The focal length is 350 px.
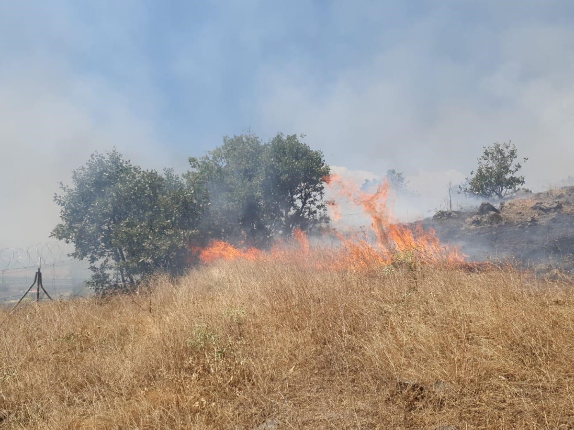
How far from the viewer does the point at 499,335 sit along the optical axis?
4072mm

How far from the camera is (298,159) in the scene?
2162cm

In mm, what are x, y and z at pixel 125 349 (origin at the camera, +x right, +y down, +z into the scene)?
(-2585, 2154, 5492)

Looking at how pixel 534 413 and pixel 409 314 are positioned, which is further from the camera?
pixel 409 314

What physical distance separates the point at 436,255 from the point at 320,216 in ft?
51.3

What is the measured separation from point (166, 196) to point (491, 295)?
45.3ft

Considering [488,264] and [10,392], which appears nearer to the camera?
[10,392]

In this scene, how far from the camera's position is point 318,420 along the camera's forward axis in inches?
133

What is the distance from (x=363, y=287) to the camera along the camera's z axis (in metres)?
6.33

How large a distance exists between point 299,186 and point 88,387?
61.8 feet

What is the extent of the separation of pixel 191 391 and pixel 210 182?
18.3 m

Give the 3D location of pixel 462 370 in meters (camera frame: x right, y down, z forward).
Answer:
(1.77, 1.58, 3.59)

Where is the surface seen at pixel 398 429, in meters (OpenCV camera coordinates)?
(0.97, 1.87, 3.06)

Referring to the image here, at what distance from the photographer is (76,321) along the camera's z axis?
279 inches

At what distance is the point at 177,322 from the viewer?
593 cm

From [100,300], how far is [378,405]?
9.42m

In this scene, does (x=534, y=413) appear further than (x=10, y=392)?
No

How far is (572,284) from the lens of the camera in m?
5.56

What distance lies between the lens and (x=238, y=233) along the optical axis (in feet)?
68.6

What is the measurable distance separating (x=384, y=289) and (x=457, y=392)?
112 inches

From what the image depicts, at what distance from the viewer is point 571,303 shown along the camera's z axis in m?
4.64

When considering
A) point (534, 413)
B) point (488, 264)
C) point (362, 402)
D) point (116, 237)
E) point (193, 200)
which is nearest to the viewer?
point (534, 413)

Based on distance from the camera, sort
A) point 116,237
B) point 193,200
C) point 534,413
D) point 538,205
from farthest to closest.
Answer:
point 538,205 > point 193,200 > point 116,237 > point 534,413
